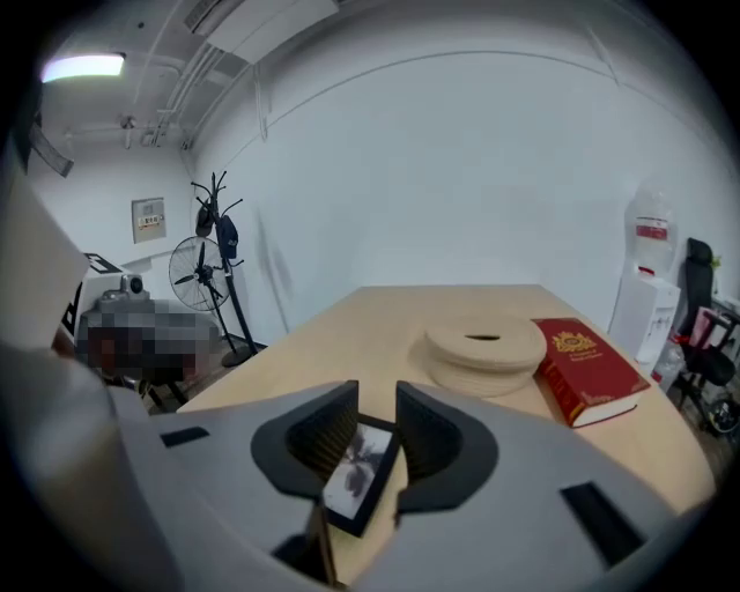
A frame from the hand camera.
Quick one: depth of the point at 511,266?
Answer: 0.739 metres.
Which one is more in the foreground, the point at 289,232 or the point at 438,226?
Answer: The point at 438,226.
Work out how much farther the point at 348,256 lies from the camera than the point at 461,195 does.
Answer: 0.336 metres.
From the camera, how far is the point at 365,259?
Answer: 1.027 metres.
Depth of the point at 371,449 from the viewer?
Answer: 0.185 metres.
